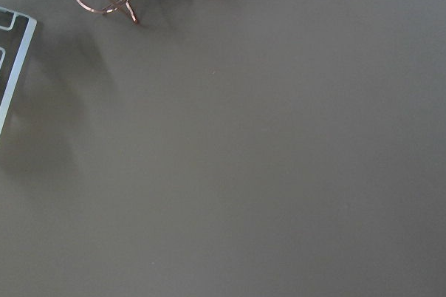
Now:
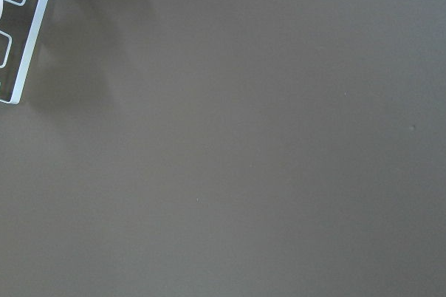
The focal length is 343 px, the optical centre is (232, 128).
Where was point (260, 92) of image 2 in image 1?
[160, 214]
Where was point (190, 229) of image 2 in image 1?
out of view
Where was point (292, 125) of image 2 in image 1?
[185, 248]
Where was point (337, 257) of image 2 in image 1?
out of view
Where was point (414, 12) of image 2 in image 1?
[300, 157]
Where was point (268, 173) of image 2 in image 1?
[160, 291]
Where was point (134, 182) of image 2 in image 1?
[40, 286]
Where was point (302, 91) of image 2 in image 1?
[197, 217]
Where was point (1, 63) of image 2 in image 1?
out of view
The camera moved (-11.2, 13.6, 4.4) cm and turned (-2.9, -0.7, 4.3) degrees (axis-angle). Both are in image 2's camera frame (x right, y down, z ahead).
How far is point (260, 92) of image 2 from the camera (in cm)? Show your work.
Same point in image 1: (160, 214)
Lens distortion: small
With the camera's turn undone = (160, 214) rotated by (2.9, 0.7, -4.3) degrees = (171, 201)
Parallax in y = 201 − 92 = 109 px
Pixels from centre = 201 − 128 = 73 px
Depth = (focal length × move down − pixels from centre × move ahead) ÷ parallax = (343 × 13.6 − 73 × 4.4) ÷ 109 = (4664.8 − 321.2) ÷ 109 = 4343.6 ÷ 109 = 39.8 cm
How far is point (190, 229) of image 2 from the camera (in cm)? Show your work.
Same point in image 1: out of view, so can't triangulate
Estimated depth ≈ 40.8 cm
